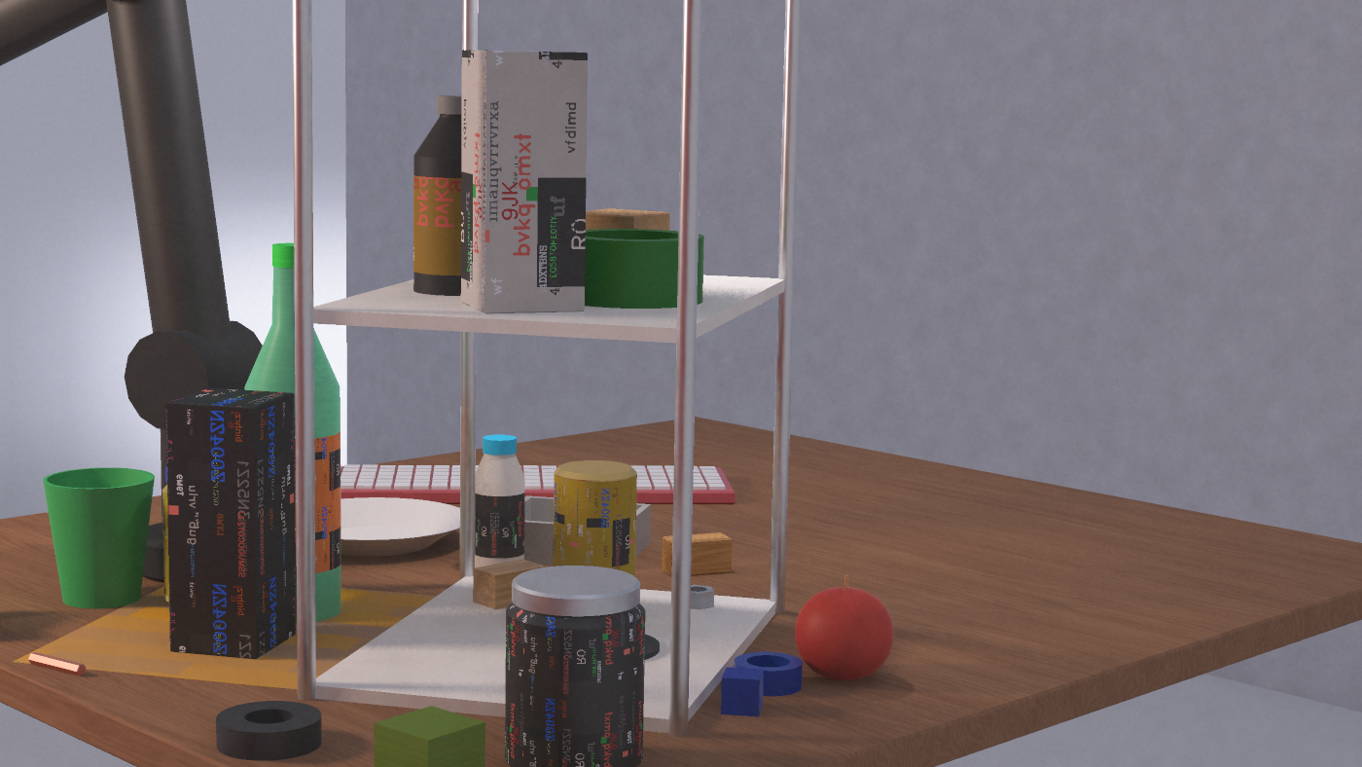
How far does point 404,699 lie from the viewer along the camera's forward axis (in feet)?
4.98

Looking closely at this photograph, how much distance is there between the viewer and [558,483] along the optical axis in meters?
1.70

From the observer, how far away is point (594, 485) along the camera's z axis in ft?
5.53

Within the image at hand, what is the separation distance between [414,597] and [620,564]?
8.50 inches

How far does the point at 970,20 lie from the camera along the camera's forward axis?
5.26 metres

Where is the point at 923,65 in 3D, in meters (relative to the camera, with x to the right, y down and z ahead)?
(0.605, -0.792, 5.378)

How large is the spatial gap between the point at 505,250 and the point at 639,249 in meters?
0.10

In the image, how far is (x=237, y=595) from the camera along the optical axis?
1.62 meters

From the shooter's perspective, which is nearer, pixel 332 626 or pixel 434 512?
pixel 332 626

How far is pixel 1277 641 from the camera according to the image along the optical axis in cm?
182.2

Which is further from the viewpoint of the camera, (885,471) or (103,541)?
(885,471)

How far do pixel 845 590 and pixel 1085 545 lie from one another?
535mm

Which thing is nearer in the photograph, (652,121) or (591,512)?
(591,512)

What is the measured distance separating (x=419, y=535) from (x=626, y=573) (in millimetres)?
662

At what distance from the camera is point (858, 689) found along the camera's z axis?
158.4 centimetres

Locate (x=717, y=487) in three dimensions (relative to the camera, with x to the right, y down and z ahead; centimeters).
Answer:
(3.8, 10.7, 222.3)

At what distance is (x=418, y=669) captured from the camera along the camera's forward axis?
1579mm
